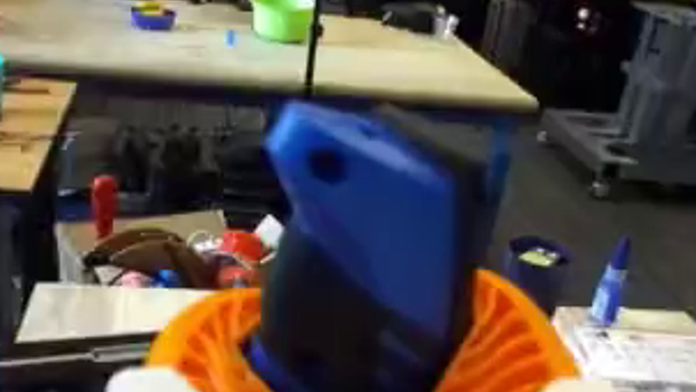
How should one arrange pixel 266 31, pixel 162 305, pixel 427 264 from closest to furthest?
pixel 427 264, pixel 162 305, pixel 266 31

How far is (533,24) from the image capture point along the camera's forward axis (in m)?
4.726

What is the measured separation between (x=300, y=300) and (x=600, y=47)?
480.3 centimetres

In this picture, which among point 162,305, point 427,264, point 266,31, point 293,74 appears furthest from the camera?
point 266,31

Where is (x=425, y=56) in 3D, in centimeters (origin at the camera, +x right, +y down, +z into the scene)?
(24.3, -43.8, 269.2)

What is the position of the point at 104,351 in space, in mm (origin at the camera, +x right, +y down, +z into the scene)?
(-77, 49, 264)

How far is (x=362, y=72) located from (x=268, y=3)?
38.7 centimetres

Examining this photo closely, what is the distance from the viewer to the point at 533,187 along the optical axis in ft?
12.206

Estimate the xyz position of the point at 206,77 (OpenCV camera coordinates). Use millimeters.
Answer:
(-363, -303, 2180)

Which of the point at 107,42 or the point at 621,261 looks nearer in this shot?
the point at 621,261

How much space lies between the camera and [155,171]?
2769 mm

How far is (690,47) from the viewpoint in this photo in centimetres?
393.0

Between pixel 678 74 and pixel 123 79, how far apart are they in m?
2.824

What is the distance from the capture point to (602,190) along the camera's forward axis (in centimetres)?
372.4

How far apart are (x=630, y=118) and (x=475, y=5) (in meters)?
1.432

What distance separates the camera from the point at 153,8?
2.633 m

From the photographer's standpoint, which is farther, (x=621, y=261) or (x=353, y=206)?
(x=621, y=261)

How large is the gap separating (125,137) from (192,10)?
0.481 meters

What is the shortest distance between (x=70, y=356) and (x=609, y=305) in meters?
0.779

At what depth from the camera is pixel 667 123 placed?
4.081m

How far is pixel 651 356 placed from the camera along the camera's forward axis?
84.9cm

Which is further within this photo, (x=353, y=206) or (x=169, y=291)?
(x=169, y=291)

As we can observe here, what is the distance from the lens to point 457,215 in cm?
14.1
